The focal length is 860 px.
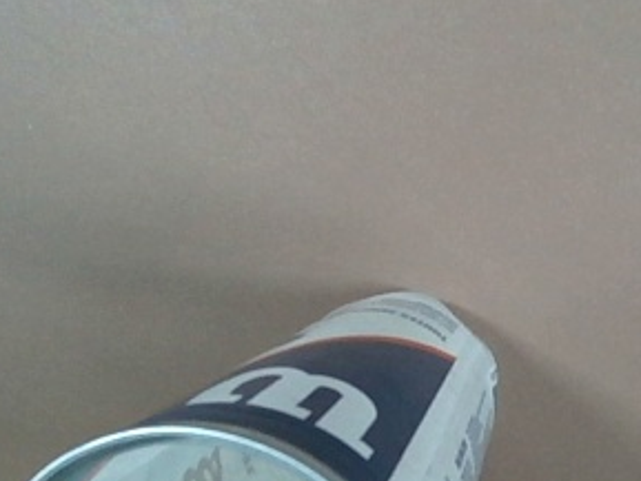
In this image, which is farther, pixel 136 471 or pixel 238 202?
pixel 238 202

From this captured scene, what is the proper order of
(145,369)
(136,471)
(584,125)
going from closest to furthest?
(136,471), (584,125), (145,369)

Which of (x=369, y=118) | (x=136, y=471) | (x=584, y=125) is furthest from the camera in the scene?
(x=369, y=118)

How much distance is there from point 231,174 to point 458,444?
18.5cm

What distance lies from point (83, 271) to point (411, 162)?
0.142m

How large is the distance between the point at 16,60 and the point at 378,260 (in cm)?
16.5

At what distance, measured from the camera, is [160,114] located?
0.357m

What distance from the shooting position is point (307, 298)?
13.54 inches

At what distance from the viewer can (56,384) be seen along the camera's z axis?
376 mm

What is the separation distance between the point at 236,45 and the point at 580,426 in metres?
0.198

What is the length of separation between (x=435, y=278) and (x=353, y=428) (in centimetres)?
17.3

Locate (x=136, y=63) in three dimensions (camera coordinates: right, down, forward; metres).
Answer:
(-0.070, -0.068, 0.359)

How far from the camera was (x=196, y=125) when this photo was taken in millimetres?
354

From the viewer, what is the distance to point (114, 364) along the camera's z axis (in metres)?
0.368

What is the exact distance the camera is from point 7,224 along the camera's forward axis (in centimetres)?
37.8

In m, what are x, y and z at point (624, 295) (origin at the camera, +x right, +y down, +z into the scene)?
(0.114, 0.020, 0.310)

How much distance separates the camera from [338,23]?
1.103 ft

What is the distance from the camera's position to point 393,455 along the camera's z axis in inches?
6.31

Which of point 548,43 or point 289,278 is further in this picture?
point 289,278

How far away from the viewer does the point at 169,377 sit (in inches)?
14.24

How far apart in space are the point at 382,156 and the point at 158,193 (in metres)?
0.091

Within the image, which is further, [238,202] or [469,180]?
[238,202]

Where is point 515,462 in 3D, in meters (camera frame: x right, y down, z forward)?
(0.076, 0.087, 0.324)
